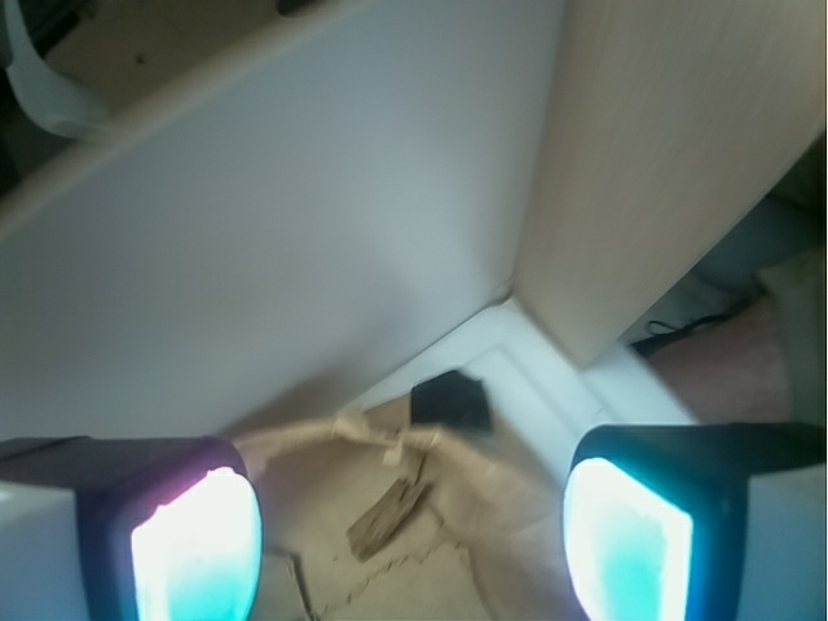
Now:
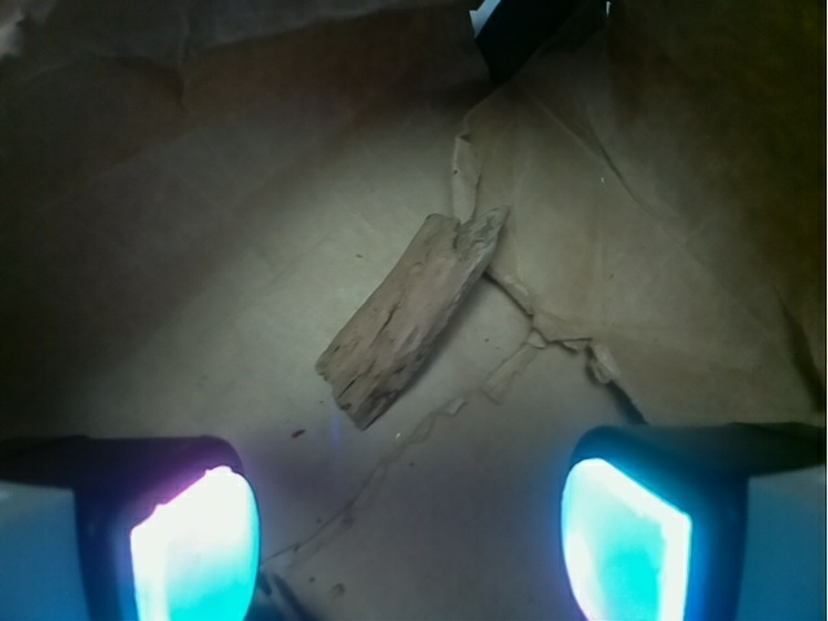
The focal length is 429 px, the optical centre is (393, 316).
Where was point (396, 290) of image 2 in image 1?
[377, 512]
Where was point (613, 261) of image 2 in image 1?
[485, 506]
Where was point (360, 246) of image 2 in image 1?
[372, 481]
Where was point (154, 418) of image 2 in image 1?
[280, 541]
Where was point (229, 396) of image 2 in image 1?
[310, 538]
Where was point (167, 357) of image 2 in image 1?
[289, 517]
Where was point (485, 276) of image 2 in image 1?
[423, 503]
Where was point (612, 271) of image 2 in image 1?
[483, 510]
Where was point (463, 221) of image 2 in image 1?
[412, 483]
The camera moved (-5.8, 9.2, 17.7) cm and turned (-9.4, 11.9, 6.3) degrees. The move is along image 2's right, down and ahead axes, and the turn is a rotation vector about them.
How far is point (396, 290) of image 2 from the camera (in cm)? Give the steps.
Same point in image 1: (377, 512)
Lens distortion: small
With the camera's turn undone = (377, 512) rotated by (9.4, -11.9, -6.3) degrees = (307, 441)
Shift in y = 441 - 290 = 151 px
Pixels from centre = 441 - 316 = 125 px
Depth = (focal length * move down - pixels from centre * move ahead) / shift = (429 * 9.2 - 125 * 17.7) / 151 = (3946.8 - 2212.5) / 151 = 1734.3 / 151 = 11.5 cm
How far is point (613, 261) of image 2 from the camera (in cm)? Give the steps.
Same point in image 1: (485, 506)
Lens distortion: small
With the camera's turn undone = (485, 506) rotated by (9.4, -11.9, -6.3) degrees = (407, 418)
Shift in x = 407 - 613 = -206 px
Pixels from centre = 407 - 393 = 14 px
Depth = (focal length * move right - pixels from centre * move ahead) / shift = (429 * (-5.8) - 14 * 17.7) / (-206) = (-2488.2 - 247.8) / (-206) = -2736 / (-206) = 13.3 cm
